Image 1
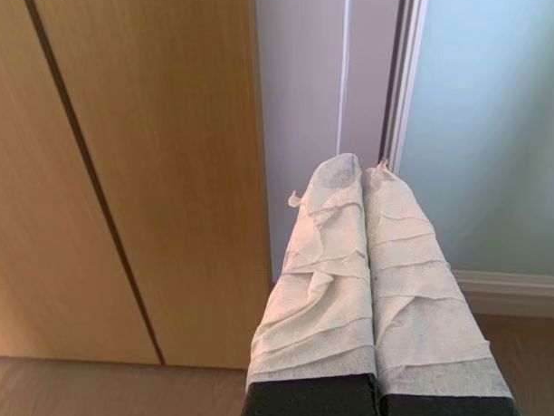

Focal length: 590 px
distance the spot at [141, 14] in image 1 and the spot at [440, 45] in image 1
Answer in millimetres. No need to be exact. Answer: 315 millimeters
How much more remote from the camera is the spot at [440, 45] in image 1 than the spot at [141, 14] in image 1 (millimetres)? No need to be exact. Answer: 172 millimeters
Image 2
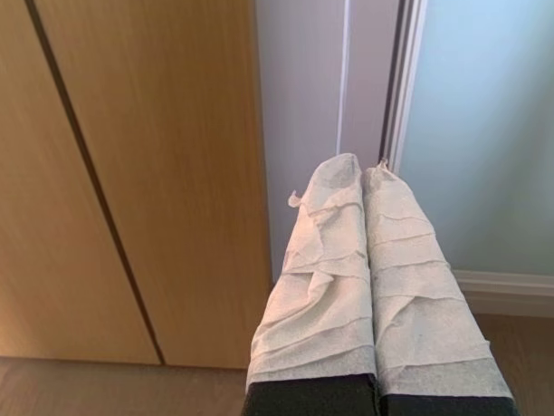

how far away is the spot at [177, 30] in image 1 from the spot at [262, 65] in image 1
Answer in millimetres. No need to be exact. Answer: 170 millimeters
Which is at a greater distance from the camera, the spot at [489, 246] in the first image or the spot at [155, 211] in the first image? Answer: the spot at [489, 246] in the first image
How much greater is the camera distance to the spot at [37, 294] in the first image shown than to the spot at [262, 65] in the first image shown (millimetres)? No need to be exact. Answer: 135 millimeters
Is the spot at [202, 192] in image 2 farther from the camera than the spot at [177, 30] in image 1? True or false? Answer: true
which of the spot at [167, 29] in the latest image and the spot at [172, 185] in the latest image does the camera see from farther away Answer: the spot at [172, 185] in the latest image
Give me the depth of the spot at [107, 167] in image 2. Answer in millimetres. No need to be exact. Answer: 546 millimeters
